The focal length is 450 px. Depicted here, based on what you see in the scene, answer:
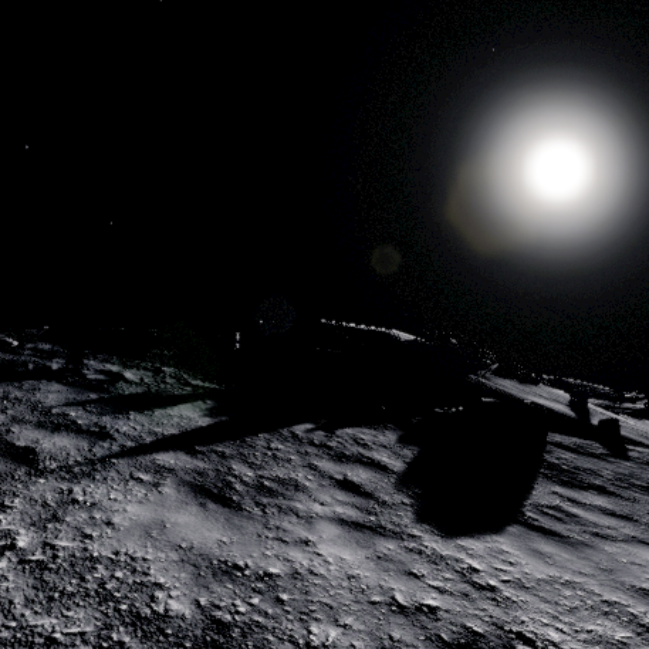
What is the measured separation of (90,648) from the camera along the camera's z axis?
3.00m

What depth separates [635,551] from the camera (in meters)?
5.74

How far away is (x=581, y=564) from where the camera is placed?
519 centimetres

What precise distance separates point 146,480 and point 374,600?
3.09 meters

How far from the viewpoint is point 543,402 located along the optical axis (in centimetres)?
1639

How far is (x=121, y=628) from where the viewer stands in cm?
320

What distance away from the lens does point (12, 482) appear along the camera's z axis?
506 centimetres

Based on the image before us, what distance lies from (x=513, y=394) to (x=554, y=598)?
1275 cm

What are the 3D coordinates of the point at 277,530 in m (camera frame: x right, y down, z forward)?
(-0.46, 2.08, 4.85)

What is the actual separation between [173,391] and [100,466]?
3738mm

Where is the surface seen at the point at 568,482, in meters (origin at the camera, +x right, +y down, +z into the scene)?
(4.41, 2.81, 8.33)

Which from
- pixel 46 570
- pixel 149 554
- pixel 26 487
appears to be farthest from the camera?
pixel 26 487

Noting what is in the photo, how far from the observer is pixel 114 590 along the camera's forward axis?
3.56 meters

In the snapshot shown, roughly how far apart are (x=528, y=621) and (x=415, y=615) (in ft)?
3.22

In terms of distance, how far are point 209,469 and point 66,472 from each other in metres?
1.64

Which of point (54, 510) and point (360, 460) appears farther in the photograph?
point (360, 460)

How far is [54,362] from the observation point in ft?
32.6

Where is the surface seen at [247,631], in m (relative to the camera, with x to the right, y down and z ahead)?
(-0.51, 2.07, 3.31)

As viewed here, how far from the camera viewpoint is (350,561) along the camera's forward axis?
174 inches

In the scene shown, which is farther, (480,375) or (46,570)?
(480,375)

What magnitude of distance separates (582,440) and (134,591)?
480 inches

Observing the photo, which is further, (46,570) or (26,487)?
(26,487)

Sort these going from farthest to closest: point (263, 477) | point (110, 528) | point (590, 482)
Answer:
point (590, 482)
point (263, 477)
point (110, 528)
